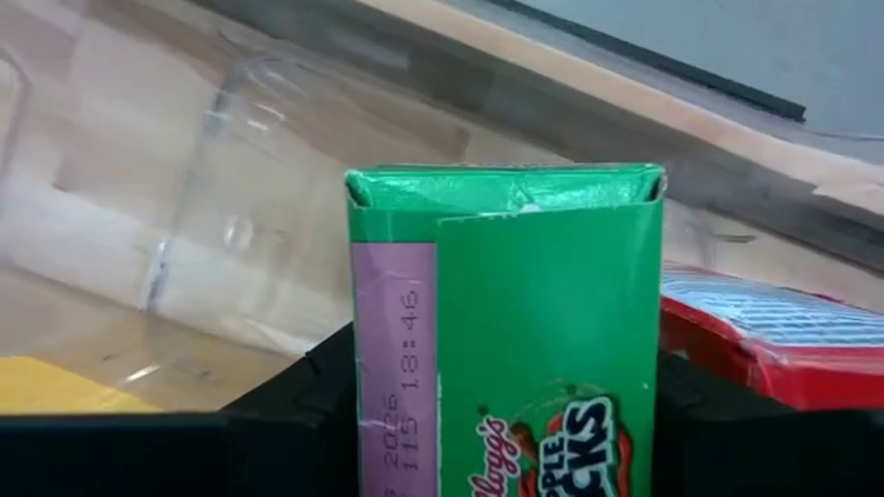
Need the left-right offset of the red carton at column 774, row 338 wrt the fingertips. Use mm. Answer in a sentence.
The lateral offset of the red carton at column 774, row 338 from the gripper fingertips is 49 millimeters to the right.
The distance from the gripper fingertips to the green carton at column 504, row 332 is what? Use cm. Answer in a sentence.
The gap between the jaw tips and the green carton at column 504, row 332 is about 5.1 centimeters.
